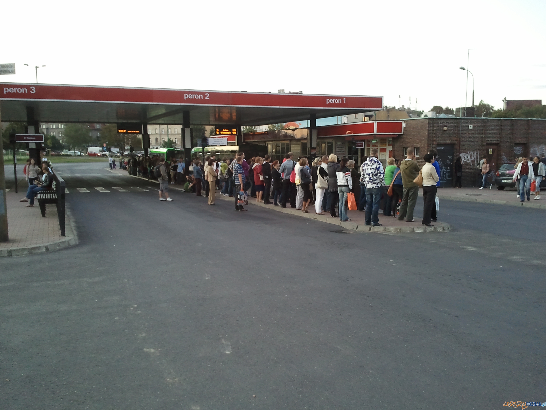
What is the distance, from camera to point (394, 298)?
6195 millimetres

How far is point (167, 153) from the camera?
4250 centimetres

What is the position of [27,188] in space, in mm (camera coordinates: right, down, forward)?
(-13782, -928, 27000)

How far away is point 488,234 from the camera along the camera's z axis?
37.3 ft

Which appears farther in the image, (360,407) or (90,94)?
(90,94)

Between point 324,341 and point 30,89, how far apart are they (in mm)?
22168

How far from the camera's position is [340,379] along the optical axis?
158 inches

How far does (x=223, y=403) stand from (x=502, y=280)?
5.15 metres

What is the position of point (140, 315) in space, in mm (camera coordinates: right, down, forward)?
(-1561, 1296, 5645)

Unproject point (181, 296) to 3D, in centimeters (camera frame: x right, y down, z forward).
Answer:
(-121, 121, 638)

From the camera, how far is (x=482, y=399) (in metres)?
3.70

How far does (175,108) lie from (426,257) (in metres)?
22.5

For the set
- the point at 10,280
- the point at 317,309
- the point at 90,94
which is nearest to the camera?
the point at 317,309

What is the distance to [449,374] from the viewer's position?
4.11m

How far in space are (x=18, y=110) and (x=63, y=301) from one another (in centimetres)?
2687

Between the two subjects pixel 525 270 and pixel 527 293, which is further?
pixel 525 270

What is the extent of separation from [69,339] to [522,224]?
12066 millimetres

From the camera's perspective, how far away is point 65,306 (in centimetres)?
599

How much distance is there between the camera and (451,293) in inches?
253

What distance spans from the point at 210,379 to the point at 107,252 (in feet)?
19.7

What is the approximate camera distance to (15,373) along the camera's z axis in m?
4.15

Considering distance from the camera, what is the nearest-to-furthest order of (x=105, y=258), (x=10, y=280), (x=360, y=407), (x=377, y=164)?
(x=360, y=407)
(x=10, y=280)
(x=105, y=258)
(x=377, y=164)

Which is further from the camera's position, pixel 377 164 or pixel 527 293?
pixel 377 164
